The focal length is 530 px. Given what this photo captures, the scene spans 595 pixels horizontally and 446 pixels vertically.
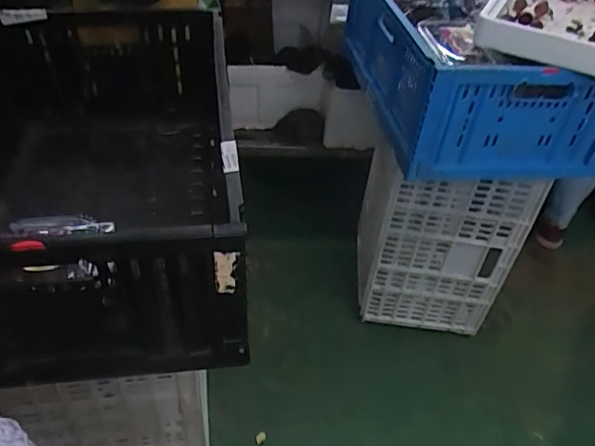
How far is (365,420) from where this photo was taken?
1306 millimetres

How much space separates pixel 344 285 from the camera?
1.659 meters

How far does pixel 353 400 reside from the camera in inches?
53.02

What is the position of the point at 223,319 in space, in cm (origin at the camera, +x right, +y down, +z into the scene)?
(-8.4, 11.0, 60.3)

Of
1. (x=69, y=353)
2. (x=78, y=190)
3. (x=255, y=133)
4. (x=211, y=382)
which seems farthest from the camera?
(x=255, y=133)

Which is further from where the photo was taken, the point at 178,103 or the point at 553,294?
the point at 553,294

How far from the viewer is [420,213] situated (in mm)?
1281

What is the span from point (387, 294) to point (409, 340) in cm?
15.4

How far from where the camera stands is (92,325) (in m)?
0.591

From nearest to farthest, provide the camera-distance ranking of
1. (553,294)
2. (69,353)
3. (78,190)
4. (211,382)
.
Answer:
(69,353) < (78,190) < (211,382) < (553,294)

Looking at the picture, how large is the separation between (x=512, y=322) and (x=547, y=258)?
1.320ft

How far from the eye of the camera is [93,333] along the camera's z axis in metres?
0.599

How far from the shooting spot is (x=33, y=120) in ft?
3.683

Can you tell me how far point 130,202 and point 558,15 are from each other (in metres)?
0.923

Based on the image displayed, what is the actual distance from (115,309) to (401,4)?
111.9 cm

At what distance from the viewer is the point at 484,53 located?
3.308 ft

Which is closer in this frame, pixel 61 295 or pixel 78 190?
pixel 61 295

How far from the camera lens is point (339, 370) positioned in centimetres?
141.4

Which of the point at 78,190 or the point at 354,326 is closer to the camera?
the point at 78,190

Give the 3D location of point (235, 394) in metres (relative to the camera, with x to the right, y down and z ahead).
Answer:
(-0.156, 0.432, 1.326)

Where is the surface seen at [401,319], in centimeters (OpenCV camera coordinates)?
(29.5, 27.8, 151.8)

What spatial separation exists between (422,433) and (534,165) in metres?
0.686

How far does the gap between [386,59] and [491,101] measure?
322mm
